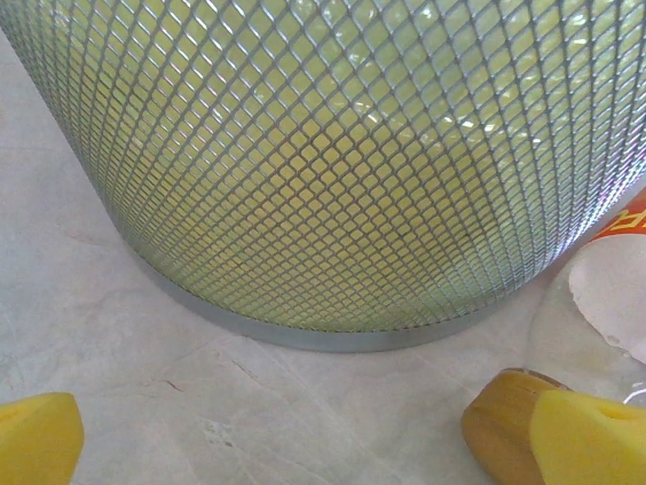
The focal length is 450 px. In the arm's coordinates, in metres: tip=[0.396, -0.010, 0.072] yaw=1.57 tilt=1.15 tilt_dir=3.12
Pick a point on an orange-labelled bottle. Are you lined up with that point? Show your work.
Orange-labelled bottle: at (617, 292)
Going straight down, the gripper lands at: (294, 479)
Gap right in the image ≈ 0.106 m
Gap up in the image ≈ 0.051 m
Image right, in the arm's axes = (cos(yaw), sin(yaw)) = (cos(1.57), sin(1.57)) = (0.001, 1.000)
Image up, in the arm's axes = (-sin(yaw), cos(yaw)) = (-1.000, 0.001)
Move = gap right × image right + gap up × image up = 0.106 × (0.001, 1.000) + 0.051 × (-1.000, 0.001) = (-0.051, 0.106) m
Goal = tip + move = (0.396, -0.010) + (-0.051, 0.106) = (0.345, 0.096) m
Distance to move = √((-0.051)² + 0.106²) = 0.118 m
Lined up (within 0.02 m)? 0.118 ≥ 0.02, so no
